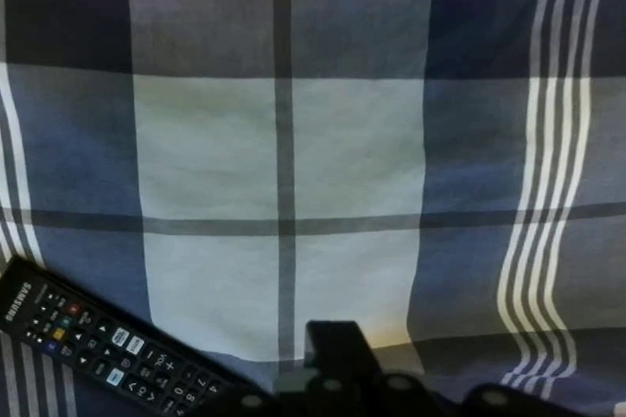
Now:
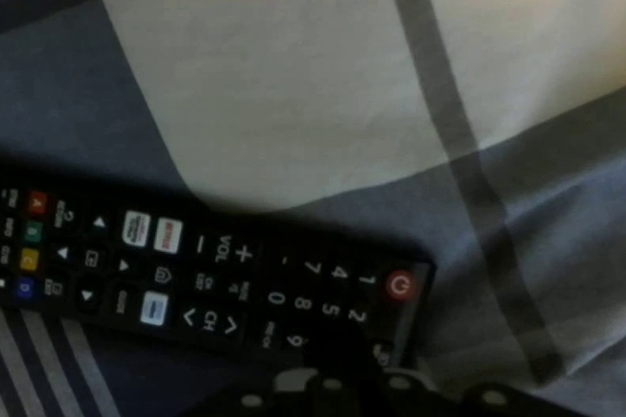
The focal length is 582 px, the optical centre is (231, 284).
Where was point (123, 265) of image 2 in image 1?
[107, 351]
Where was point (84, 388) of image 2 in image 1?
[63, 401]
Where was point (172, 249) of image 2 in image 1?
[134, 352]
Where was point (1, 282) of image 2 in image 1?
[39, 340]
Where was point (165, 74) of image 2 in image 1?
[161, 274]
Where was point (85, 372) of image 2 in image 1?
[66, 393]
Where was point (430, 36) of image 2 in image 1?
[290, 303]
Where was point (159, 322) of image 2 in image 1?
[115, 384]
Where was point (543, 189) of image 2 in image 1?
hidden
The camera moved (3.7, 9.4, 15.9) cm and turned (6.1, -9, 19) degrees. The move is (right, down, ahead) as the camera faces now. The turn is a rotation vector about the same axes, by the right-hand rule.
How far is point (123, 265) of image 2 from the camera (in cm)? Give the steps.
In image 1: (107, 351)
Lens distortion: small
With the camera's turn undone = (107, 351) rotated by (-6.1, 9, -19) degrees = (236, 434)
Parallax in y = 434 - 265 = 169 px
Pixels from centre = 434 - 284 = 150 px
Depth = (focal length * move down - pixels from centre * move ahead) / parallax = (582 * 9.4 - 150 * 15.9) / 169 = (5470.8 - 2385) / 169 = 3085.8 / 169 = 18.3 cm
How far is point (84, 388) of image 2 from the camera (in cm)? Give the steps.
In image 1: (63, 401)
Lens distortion: small
With the camera's turn undone = (63, 401) rotated by (-6.1, 9, -19) degrees = (210, 496)
Parallax in x = 210 - 84 = 126 px
Pixels from centre = 210 - 231 = -21 px
Depth = (focal length * move right - pixels from centre * move ahead) / parallax = (582 * 3.7 - (-21) * 15.9) / 126 = (2153.4 - (-333.9)) / 126 = 2487.3 / 126 = 19.7 cm
